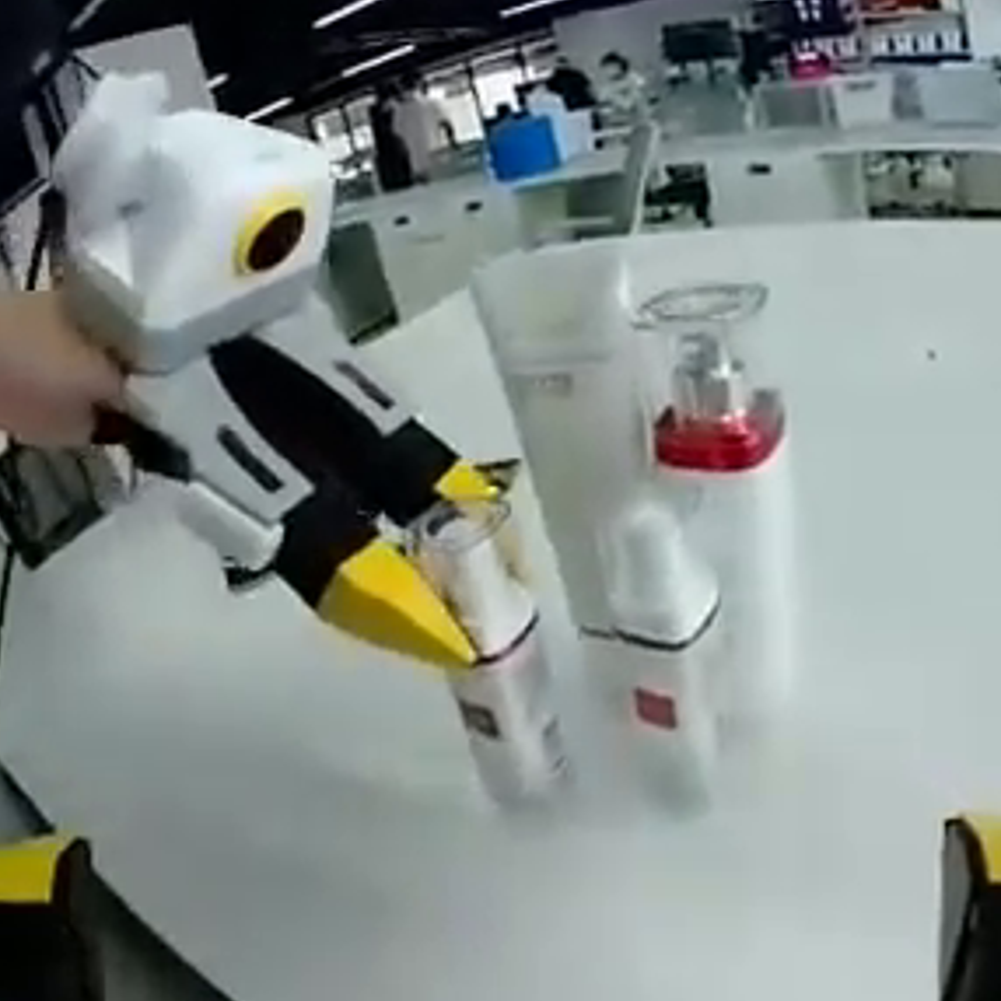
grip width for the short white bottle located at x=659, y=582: 1.3 inches
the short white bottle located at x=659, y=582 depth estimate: 8.3 inches
